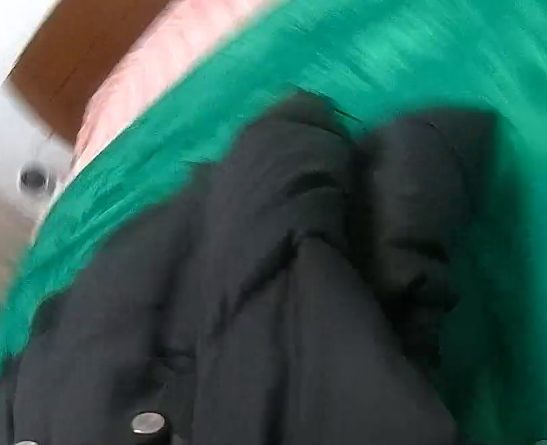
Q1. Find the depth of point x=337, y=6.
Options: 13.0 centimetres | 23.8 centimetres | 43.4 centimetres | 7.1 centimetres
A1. 43.4 centimetres

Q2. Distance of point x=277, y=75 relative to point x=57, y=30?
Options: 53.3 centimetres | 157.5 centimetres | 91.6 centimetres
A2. 157.5 centimetres

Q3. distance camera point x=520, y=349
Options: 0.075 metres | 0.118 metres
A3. 0.118 metres

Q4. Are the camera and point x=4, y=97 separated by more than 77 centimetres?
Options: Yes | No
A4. Yes

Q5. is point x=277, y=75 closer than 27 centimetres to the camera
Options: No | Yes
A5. No

